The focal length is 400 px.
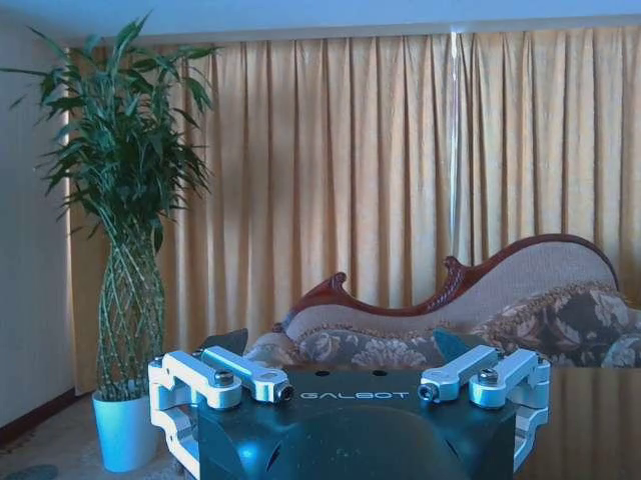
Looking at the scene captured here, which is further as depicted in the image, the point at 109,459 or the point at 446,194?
the point at 446,194

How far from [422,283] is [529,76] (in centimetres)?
149.6

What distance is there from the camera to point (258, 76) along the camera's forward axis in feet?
8.430

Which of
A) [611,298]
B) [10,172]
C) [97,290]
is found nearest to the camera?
[611,298]

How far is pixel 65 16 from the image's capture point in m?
2.139

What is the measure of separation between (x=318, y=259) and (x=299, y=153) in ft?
2.303

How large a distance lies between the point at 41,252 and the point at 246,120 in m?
1.512

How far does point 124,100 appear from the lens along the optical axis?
78.05 inches

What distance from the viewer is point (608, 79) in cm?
248.1

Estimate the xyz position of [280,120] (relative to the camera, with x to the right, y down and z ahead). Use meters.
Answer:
(-0.272, -0.818, 2.570)

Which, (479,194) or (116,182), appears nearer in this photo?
(116,182)

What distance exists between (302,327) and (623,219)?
216.2 centimetres

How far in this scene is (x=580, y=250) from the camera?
6.309 feet

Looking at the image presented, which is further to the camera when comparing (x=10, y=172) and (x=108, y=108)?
(x=10, y=172)

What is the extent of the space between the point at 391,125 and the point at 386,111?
0.097 metres

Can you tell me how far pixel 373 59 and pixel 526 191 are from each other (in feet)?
4.258

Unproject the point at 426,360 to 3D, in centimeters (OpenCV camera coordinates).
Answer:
(44.8, 49.7, 170.7)

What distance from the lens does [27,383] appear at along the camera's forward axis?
7.512 ft

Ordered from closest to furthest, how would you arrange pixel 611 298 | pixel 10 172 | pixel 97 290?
pixel 611 298, pixel 10 172, pixel 97 290

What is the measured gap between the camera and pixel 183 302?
8.544 ft

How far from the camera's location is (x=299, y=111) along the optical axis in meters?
2.563

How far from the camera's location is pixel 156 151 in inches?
67.71

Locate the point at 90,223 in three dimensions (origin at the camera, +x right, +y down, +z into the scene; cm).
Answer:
(-152.0, -14.7, 257.1)
